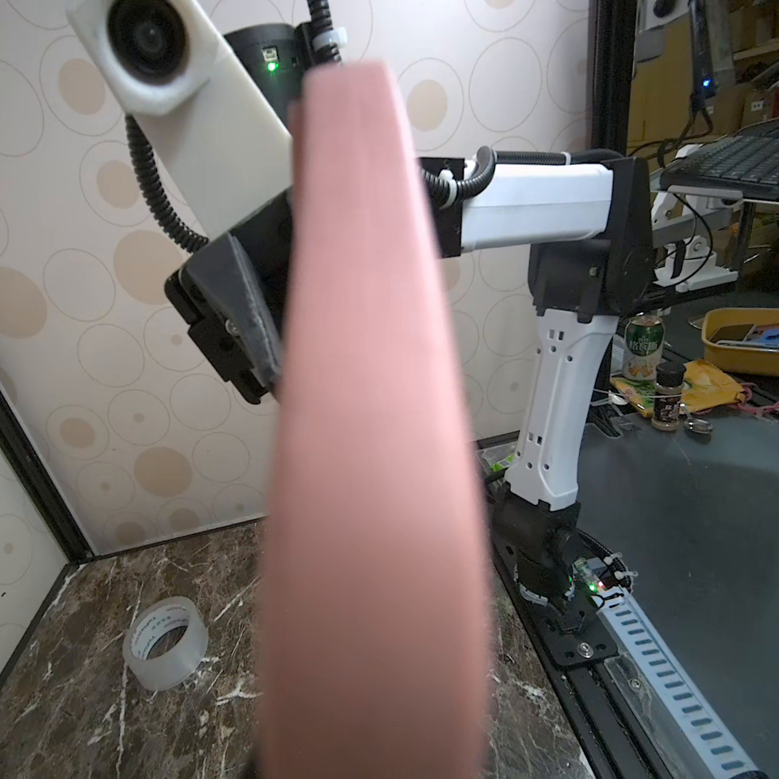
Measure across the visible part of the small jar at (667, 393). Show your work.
Real size ≈ 11.6 cm
Edges: (664, 430), (671, 361)
Size in pixels = √((671 − 664)² + (430 − 361)²) = 69 px
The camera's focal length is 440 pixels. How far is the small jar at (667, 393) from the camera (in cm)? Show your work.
Depth = focal length × real size / size in pixels = 440 × 11.6 / 69 = 74.0 cm
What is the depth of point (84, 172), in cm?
61.1
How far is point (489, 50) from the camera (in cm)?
59.2
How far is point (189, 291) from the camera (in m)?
0.170
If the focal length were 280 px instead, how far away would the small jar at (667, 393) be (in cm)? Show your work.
Depth = focal length × real size / size in pixels = 280 × 11.6 / 69 = 47.1 cm
